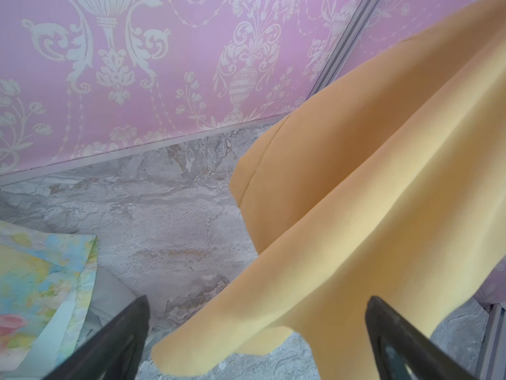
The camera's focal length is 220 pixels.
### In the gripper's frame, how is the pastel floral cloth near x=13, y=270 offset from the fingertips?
left 10.7 inches, then down 4.2 inches, then forward 4.9 inches

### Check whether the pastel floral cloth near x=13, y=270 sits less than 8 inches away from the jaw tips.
no

